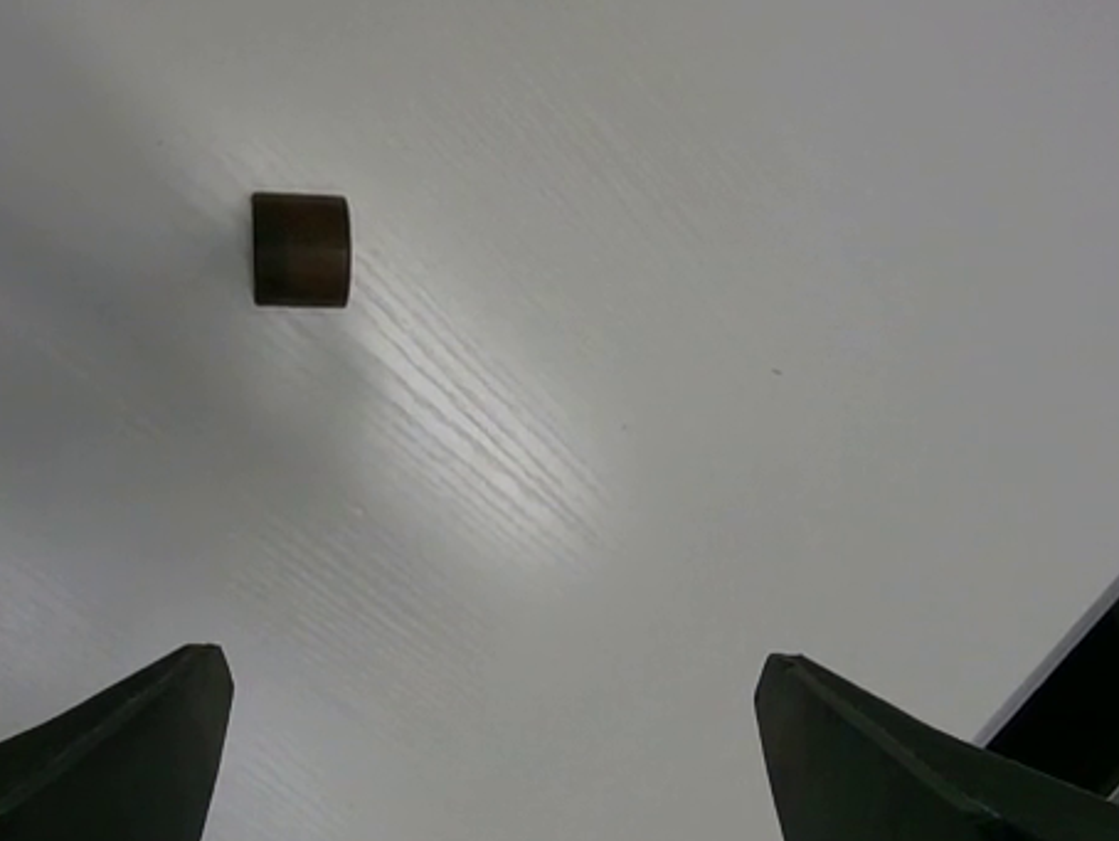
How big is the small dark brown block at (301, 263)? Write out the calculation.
Actual size ≈ 3.4 cm
Edge pixels: (301, 196), (301, 307)
Size in the image = 307 − 196 = 111 px
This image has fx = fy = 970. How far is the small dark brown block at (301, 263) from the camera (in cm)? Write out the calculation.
Distance from the camera = focal length × actual size / size in the image = 970 × 3.4 / 111 = 29.7 cm
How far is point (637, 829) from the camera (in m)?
0.408
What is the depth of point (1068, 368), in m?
0.404
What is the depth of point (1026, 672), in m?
0.443
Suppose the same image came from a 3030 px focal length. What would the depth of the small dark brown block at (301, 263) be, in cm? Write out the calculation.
Distance from the camera = focal length × actual size / size in the image = 3030 × 3.4 / 111 = 92.8 cm
